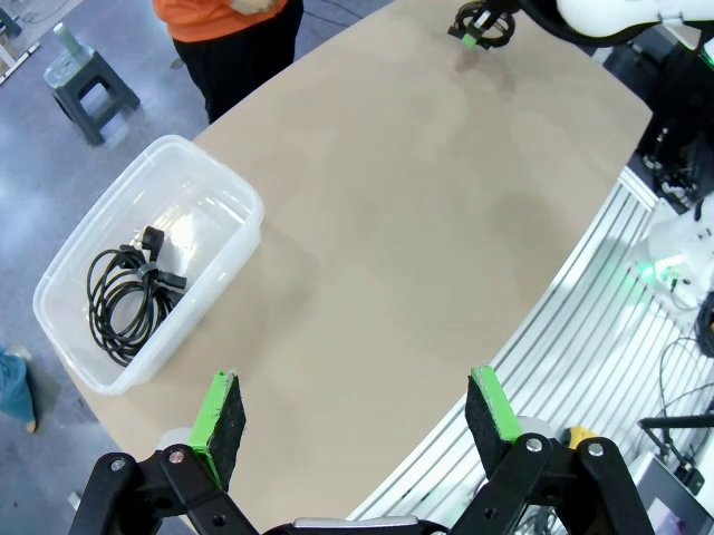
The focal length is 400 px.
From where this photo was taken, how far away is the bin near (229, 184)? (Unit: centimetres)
50.9 cm
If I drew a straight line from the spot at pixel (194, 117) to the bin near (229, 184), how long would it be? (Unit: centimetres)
147.7 cm
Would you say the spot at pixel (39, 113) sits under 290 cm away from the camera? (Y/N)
Y
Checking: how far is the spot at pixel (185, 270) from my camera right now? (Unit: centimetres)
56.5 cm
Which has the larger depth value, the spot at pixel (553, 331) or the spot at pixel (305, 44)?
the spot at pixel (305, 44)
